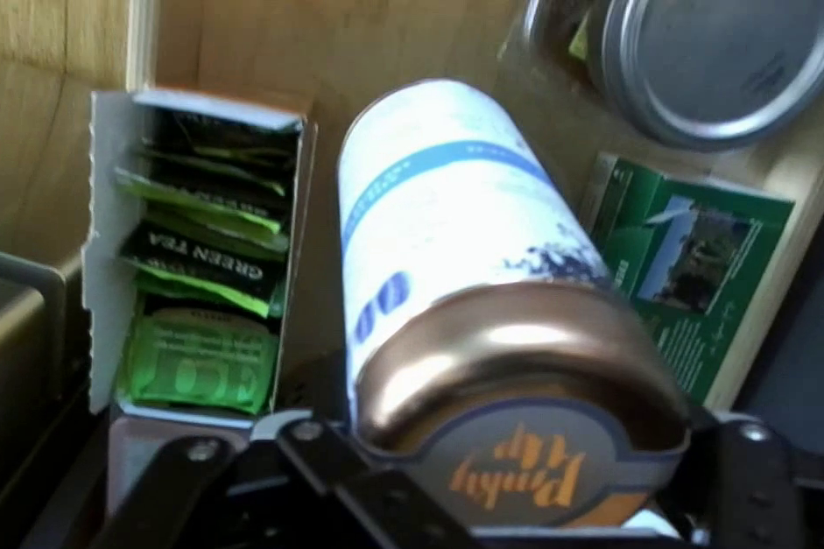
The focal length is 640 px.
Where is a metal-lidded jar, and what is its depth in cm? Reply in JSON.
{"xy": [516, 397], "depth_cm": 11.1}
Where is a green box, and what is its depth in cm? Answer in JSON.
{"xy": [687, 233], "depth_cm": 30.7}
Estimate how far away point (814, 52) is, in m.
0.24
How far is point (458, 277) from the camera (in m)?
0.12
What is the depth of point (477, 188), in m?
0.15
